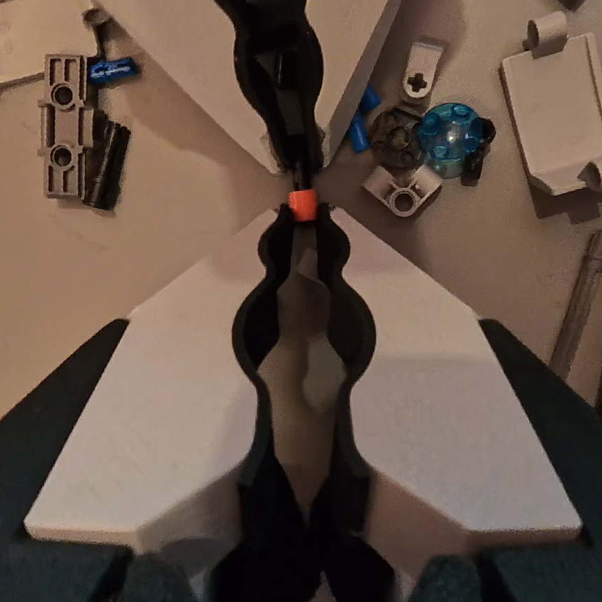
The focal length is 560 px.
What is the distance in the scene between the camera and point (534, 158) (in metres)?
0.145

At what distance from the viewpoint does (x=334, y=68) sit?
11.4cm

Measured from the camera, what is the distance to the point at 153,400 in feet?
0.265

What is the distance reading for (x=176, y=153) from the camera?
0.154 metres

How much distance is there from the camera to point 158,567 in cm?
6.1

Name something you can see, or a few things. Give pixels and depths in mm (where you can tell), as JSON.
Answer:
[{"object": "small orange bush", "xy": [300, 206]}, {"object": "grey axle rod", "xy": [580, 306], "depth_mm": 149}, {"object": "small grey connector", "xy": [400, 190], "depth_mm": 144}, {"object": "black round plate", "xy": [397, 140], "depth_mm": 147}, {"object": "curved grey panel", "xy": [568, 118], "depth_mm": 143}, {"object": "translucent blue round stud", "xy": [448, 140], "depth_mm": 141}]

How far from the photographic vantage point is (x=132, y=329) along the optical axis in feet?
0.306

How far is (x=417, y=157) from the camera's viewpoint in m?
0.147
